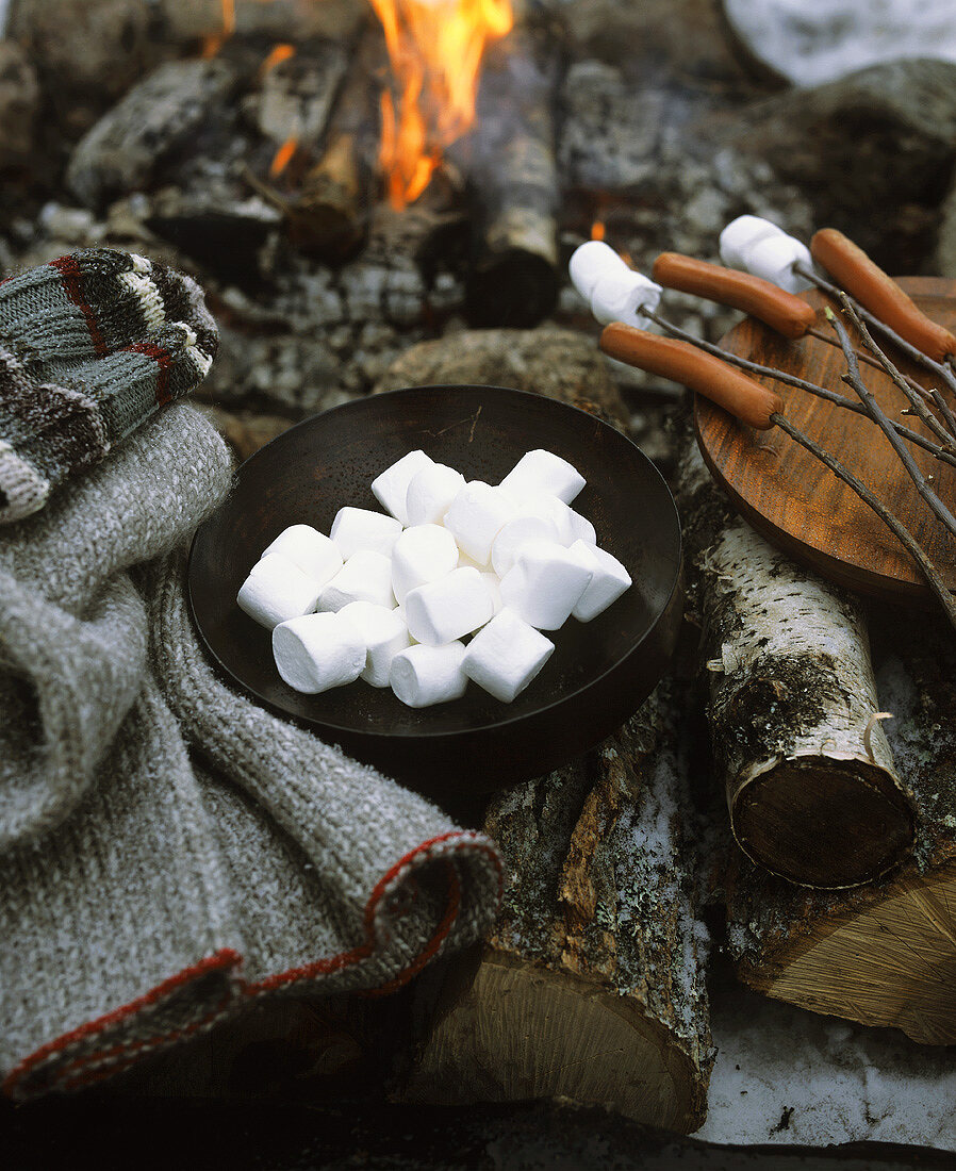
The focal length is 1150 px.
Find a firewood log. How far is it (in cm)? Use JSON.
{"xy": [791, 705], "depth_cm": 53.1}
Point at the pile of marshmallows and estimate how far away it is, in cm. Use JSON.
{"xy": [433, 583], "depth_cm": 54.4}
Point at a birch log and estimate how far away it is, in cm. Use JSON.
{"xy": [586, 945], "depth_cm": 51.9}
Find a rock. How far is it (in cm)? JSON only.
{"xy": [513, 365], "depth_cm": 81.4}
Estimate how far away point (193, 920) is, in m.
0.447
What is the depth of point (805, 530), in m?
0.578
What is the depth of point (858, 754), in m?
0.496
